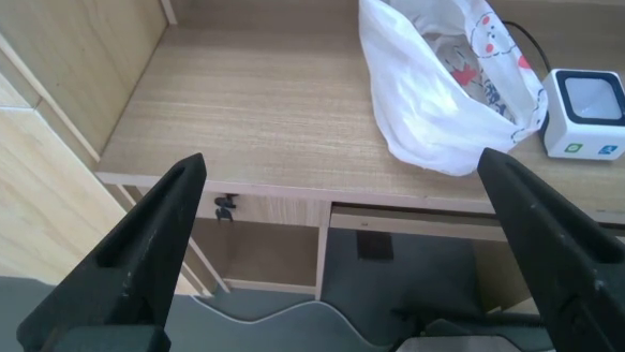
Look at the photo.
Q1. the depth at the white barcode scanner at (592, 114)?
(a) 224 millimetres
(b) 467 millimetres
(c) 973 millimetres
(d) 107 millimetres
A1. (b) 467 millimetres

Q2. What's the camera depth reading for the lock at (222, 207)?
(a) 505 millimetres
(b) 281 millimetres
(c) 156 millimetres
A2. (a) 505 millimetres

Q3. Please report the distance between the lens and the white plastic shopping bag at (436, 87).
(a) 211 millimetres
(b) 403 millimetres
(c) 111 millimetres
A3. (b) 403 millimetres

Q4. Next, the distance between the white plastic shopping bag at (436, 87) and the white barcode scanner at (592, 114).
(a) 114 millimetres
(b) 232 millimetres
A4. (b) 232 millimetres

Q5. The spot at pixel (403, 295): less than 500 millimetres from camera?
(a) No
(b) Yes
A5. (a) No

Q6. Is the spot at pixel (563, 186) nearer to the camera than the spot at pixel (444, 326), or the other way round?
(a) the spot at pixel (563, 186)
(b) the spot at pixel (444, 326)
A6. (a) the spot at pixel (563, 186)

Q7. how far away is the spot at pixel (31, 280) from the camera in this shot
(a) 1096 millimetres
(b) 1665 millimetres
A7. (a) 1096 millimetres

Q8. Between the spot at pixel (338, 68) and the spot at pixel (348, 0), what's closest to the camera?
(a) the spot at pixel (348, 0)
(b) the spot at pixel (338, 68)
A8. (b) the spot at pixel (338, 68)

